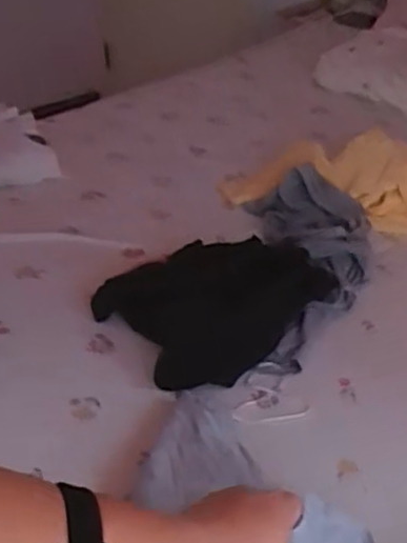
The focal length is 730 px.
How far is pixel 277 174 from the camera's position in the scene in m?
1.08

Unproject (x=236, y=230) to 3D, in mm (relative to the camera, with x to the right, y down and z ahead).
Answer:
(45, -56, 1010)

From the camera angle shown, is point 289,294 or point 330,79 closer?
point 289,294

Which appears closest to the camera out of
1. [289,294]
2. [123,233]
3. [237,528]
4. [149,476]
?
[237,528]

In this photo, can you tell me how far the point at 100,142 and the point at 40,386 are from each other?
658 millimetres

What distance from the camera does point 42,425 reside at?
2.290 feet

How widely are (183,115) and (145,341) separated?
692 millimetres

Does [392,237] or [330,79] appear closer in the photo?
[392,237]

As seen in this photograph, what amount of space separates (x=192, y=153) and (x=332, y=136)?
0.858 feet

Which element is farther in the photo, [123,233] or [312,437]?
[123,233]

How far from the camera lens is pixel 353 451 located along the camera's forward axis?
2.192 ft

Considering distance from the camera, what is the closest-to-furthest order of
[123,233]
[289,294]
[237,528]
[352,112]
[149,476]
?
[237,528] → [149,476] → [289,294] → [123,233] → [352,112]

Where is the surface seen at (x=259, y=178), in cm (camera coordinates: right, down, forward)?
(8.2, -13.6, 107.7)

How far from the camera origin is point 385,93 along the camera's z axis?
1368 mm

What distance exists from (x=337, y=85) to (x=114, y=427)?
92.9 centimetres

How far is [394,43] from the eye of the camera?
142.8cm

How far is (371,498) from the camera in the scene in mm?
624

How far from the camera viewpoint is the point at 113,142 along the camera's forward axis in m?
1.26

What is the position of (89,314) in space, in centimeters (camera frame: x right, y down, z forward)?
(-13.2, 5.0, 84.7)

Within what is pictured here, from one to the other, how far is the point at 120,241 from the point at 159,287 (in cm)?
18.4

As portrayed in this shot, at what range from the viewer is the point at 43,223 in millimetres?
1035

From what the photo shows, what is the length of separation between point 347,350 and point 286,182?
0.32 m

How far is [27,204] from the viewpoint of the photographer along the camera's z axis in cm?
106.2
